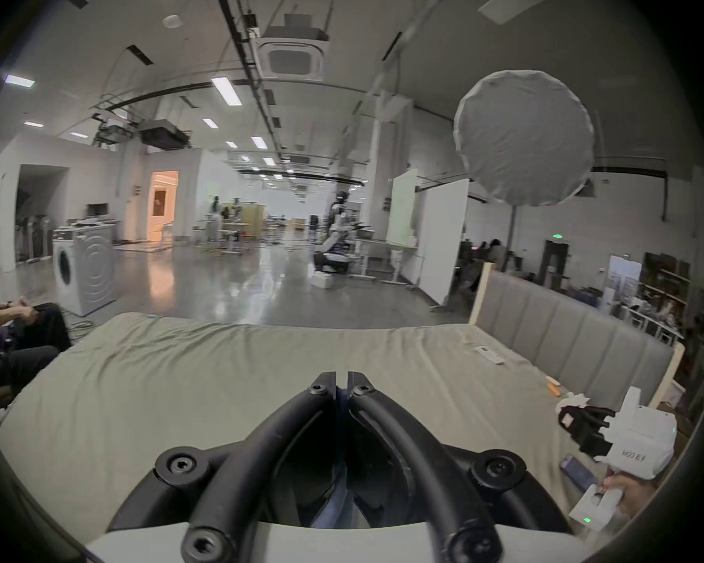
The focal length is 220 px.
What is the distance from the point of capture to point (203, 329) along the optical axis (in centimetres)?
79.8

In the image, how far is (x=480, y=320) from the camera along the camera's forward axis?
1.177 m

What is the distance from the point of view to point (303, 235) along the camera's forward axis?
22.589 feet

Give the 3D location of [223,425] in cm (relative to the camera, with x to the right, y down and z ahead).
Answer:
(-30.3, 34.8, 40.6)

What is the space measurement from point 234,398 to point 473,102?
5.127ft

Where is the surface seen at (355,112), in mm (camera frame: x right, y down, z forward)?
(163, -5135, 5534)

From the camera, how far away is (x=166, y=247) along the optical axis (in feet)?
14.581

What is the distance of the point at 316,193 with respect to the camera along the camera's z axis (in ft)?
22.753

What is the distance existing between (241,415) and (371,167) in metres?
6.441

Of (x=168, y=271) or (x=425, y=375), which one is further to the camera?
(x=168, y=271)

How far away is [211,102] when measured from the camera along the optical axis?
4.257 m

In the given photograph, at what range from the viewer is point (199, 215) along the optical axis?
5.449 meters

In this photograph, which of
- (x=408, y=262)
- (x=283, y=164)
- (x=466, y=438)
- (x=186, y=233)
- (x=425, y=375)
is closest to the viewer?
(x=466, y=438)

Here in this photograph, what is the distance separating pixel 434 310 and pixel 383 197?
154.98 inches

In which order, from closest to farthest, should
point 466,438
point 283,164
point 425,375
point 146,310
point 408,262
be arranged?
point 466,438 < point 425,375 < point 146,310 < point 408,262 < point 283,164

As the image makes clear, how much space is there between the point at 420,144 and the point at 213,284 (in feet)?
23.778

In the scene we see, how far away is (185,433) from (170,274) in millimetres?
3614

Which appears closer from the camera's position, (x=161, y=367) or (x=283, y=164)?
(x=161, y=367)

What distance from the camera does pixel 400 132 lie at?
540.9cm

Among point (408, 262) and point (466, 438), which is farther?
point (408, 262)

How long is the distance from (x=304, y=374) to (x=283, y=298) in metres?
2.118

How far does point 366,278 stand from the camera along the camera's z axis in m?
4.052

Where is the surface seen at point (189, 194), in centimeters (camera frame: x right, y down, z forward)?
(-476.1, -256.7, 511.7)
